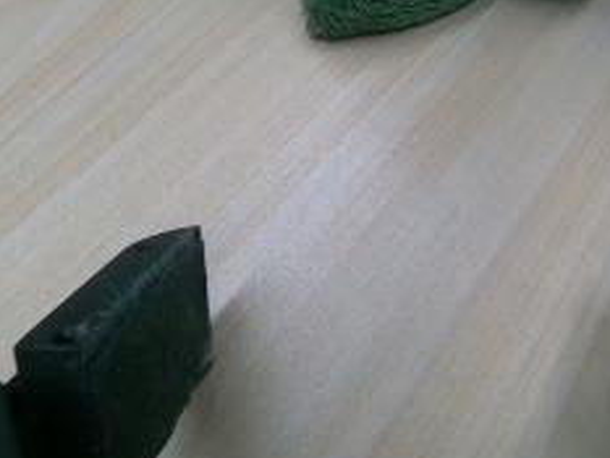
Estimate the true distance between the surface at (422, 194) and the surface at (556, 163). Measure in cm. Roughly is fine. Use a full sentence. The surface at (422, 194) and the surface at (556, 163) are 3 centimeters apart.
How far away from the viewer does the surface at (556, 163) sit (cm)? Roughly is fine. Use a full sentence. The surface at (556, 163) lies at roughly 12 centimeters from the camera.
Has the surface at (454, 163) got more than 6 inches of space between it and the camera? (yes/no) no
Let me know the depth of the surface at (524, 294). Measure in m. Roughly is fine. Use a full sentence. From the lens, the surface at (524, 294) is about 0.10 meters away.
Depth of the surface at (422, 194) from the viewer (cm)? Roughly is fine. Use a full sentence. The z-distance from the camera to the surface at (422, 194) is 12 centimeters.
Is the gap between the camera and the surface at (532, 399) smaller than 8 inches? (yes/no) yes
